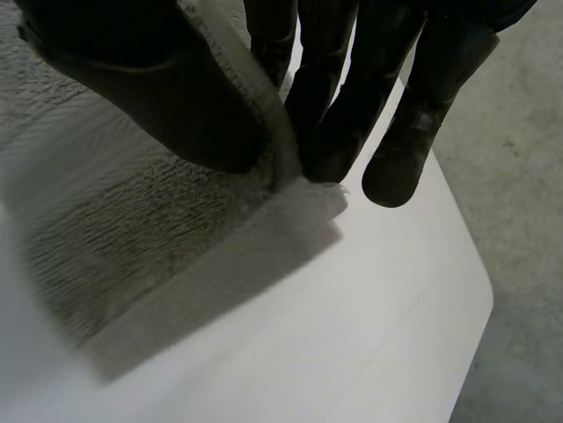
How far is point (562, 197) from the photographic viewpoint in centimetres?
50.6

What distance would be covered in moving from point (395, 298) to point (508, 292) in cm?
35.9

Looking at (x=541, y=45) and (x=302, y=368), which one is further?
(x=541, y=45)

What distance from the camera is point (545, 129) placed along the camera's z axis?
496 millimetres

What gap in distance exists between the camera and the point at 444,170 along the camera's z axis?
0.602 meters

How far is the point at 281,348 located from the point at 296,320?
2.4cm

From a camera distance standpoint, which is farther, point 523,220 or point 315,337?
point 523,220

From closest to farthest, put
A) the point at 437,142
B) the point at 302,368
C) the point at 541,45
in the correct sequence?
the point at 302,368
the point at 541,45
the point at 437,142

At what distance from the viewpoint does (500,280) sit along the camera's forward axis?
591mm

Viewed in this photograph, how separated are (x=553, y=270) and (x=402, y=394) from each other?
1.255 ft

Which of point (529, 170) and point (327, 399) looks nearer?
point (327, 399)

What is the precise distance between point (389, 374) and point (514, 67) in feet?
1.537

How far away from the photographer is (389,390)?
31.7cm

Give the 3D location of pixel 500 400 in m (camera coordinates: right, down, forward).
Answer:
(0.421, 0.362, 0.649)

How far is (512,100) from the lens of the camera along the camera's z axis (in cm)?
51.2

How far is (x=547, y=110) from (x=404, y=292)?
356mm

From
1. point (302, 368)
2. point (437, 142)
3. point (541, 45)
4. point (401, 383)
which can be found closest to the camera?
point (302, 368)

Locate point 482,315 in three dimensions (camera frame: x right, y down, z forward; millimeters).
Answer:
(315, 164, 530)

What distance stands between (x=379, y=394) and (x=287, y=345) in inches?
4.82

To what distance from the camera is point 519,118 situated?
0.513 m

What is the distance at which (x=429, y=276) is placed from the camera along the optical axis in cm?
43.1

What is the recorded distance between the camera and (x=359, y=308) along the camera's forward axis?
31.4 centimetres

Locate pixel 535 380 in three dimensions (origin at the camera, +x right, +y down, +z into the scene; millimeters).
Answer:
(449, 299, 600)
